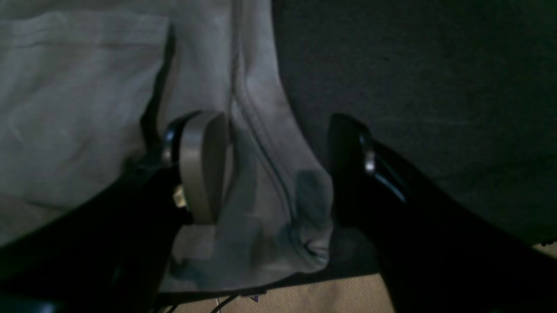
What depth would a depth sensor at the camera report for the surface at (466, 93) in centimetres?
15 cm
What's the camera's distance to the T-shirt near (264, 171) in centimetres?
14 cm
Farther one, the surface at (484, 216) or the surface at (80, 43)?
the surface at (484, 216)
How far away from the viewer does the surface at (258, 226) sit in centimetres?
15 cm
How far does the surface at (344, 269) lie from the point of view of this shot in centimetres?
17 cm
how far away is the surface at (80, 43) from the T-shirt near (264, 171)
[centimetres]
12 cm
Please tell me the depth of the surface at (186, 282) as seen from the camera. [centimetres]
16 cm
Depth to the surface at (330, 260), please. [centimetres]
16 cm
